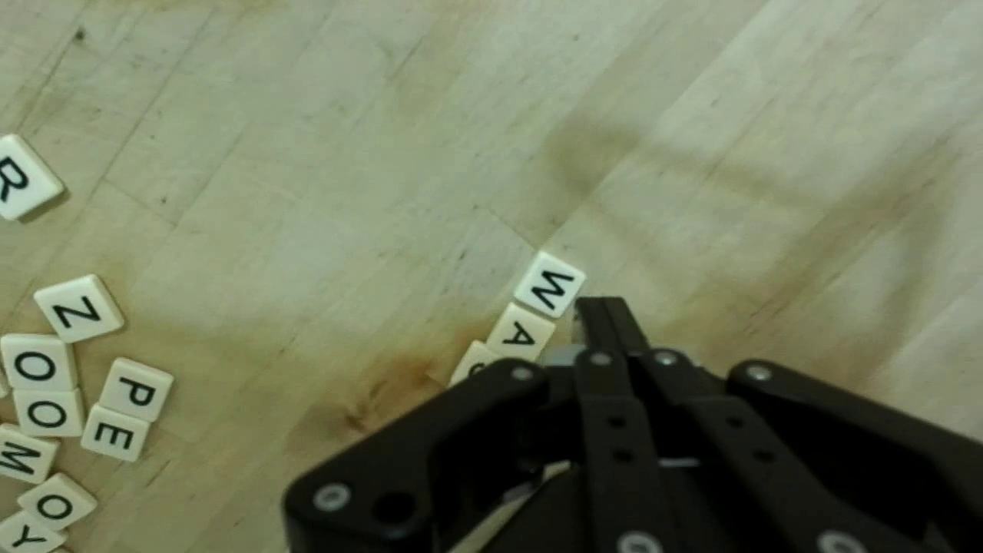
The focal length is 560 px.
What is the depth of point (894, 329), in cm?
21.9
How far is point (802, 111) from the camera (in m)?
0.182
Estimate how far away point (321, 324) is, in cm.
19.2
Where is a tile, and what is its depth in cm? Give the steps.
Pixel: (77, 304)
Edges: (49, 319), (111, 298)
Size in the image = √((111 - 49)² + (319 - 298)²) = 65 px
True size ≈ 2.0 cm
Distance = focal length · true size / size in the image = 560 · 2.0 / 65 = 17.2 cm
